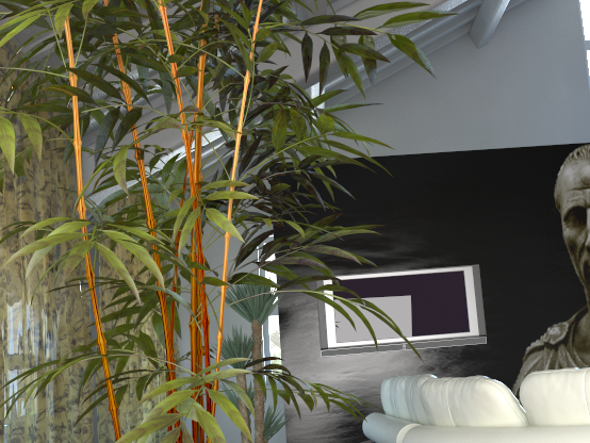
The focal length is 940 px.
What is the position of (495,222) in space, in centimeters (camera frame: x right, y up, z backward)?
(167, -1, -774)

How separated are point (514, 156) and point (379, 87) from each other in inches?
89.1

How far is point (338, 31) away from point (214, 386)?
0.78m

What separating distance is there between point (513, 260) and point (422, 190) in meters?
0.95

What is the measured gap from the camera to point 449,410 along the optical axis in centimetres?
281

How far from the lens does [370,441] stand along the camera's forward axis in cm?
436

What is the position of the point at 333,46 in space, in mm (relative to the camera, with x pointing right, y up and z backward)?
(84, 378, -2027)

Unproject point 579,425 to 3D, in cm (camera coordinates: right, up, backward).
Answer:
(72, -52, -235)

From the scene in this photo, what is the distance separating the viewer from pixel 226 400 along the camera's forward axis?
173cm

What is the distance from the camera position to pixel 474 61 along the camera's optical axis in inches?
382

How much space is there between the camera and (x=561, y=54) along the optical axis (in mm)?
9701

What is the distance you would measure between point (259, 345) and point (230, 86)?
14.1 ft

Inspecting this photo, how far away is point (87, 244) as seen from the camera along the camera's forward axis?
1756 millimetres

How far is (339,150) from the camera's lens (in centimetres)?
959

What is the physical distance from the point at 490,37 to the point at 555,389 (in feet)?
25.0

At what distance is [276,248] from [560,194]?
6116mm

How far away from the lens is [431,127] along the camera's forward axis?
961 centimetres

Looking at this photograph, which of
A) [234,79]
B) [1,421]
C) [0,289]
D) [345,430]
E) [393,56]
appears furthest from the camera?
[0,289]

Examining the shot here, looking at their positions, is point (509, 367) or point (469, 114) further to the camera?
point (469, 114)

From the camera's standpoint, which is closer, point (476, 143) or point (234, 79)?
point (234, 79)

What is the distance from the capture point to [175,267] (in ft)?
7.28

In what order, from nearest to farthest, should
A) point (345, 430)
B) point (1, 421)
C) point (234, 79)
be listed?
point (234, 79) → point (345, 430) → point (1, 421)
